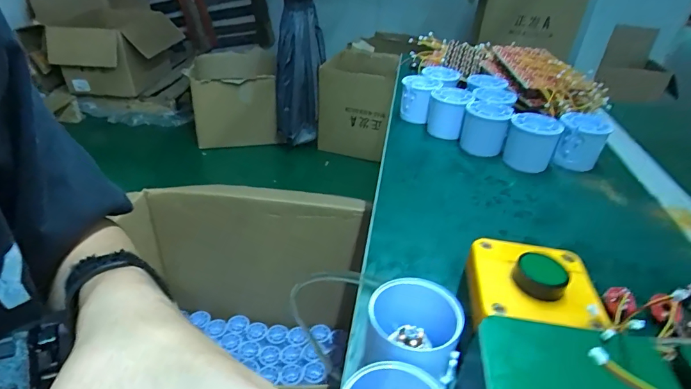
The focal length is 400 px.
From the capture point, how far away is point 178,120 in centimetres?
229.0

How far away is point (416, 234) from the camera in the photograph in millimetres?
361

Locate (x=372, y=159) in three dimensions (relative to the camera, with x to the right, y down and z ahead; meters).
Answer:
(0.134, -0.176, 2.024)

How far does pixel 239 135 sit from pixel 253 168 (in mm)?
228

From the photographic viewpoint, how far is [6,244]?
0.220 m

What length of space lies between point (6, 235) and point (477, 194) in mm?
383

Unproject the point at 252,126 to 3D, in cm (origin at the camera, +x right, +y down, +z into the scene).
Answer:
(-45.4, -33.3, 195.9)

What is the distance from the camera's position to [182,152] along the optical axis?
221.9 centimetres

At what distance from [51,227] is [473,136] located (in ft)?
1.418

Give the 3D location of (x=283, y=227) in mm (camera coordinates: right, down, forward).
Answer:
(-145, 77, 941)

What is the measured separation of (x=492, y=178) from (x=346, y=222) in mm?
497

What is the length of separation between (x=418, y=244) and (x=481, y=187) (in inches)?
5.02

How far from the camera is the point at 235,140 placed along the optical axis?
6.608 feet

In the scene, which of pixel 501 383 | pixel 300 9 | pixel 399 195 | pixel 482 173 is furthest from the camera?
pixel 300 9

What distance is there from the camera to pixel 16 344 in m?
0.185

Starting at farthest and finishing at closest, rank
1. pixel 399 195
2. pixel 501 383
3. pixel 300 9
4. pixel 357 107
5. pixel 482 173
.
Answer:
pixel 357 107
pixel 300 9
pixel 482 173
pixel 399 195
pixel 501 383

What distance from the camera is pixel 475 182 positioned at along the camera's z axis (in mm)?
442

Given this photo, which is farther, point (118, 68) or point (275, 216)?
point (118, 68)

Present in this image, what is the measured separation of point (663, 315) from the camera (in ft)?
0.952

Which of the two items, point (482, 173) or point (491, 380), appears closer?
point (491, 380)

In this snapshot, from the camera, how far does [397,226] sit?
1.202 ft

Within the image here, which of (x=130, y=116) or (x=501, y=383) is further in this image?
(x=130, y=116)

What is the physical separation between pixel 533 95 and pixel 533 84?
0.016 m
